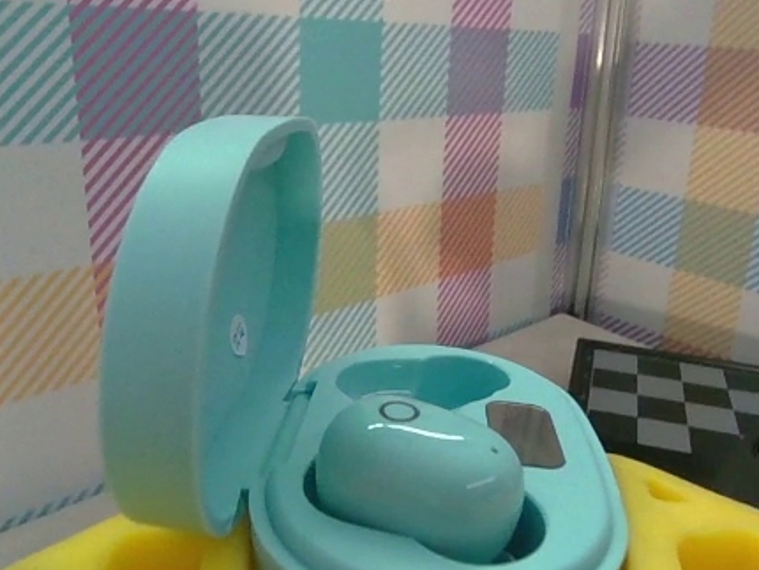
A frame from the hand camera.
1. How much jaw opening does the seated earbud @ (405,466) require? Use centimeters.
1.3 centimeters.
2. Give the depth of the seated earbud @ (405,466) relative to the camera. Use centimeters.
6.3 centimeters.
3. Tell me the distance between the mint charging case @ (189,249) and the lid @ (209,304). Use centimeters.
0.5 centimeters.
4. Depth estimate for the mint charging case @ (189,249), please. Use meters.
0.055 meters.
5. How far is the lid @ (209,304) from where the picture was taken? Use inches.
2.1 inches.
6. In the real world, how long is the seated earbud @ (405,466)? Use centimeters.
2.0 centimeters.
